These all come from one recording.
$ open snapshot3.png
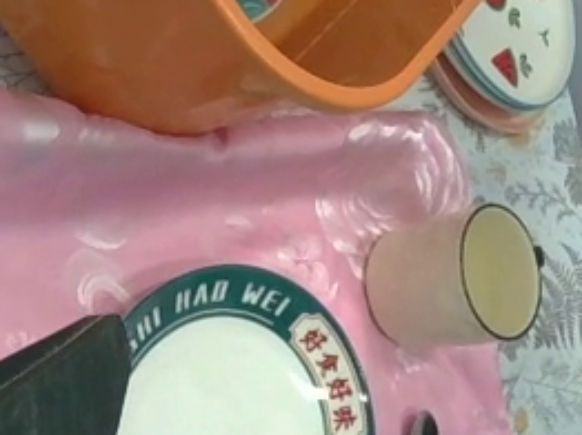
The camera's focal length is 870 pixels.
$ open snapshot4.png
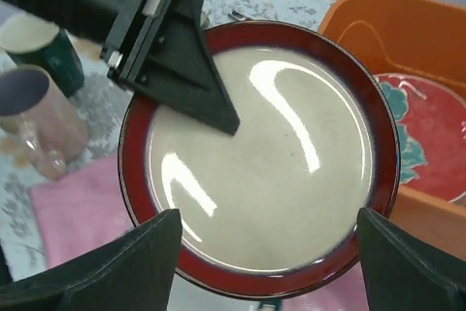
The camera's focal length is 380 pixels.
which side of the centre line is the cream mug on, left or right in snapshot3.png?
right
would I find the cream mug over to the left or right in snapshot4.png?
left
